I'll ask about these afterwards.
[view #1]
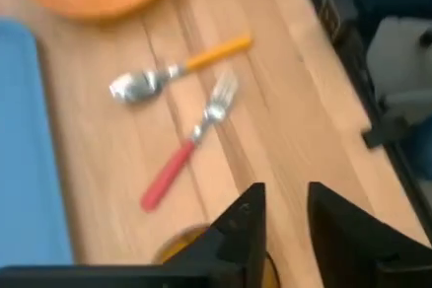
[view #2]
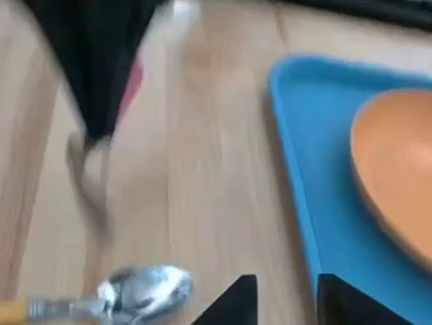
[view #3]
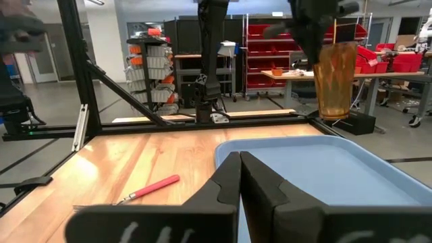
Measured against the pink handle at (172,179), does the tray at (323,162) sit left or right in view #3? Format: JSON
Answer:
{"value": "right"}
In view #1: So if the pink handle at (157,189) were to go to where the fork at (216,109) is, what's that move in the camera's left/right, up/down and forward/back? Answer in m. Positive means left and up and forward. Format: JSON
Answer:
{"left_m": -0.067, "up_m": 0.099, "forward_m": 0.029}
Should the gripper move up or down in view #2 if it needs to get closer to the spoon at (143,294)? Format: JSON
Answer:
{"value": "down"}
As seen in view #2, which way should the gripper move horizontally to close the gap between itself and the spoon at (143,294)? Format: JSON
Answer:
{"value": "left"}
